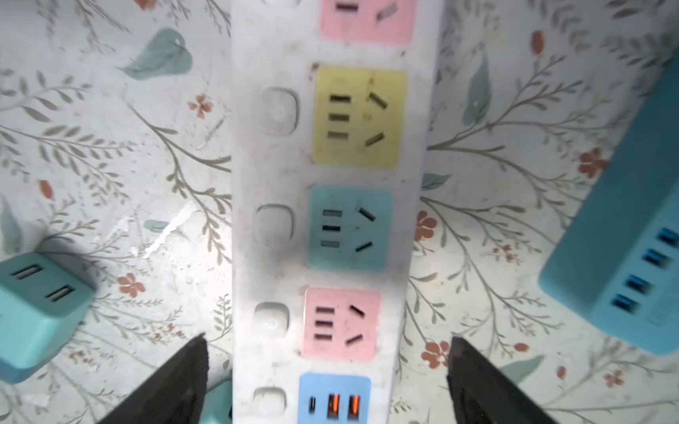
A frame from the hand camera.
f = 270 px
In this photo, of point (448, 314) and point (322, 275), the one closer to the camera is point (322, 275).
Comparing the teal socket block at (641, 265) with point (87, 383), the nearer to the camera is the teal socket block at (641, 265).
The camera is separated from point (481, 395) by 81 mm.
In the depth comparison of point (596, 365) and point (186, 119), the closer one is point (186, 119).
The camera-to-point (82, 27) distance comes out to 115 mm.
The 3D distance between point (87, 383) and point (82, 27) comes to 188 mm.
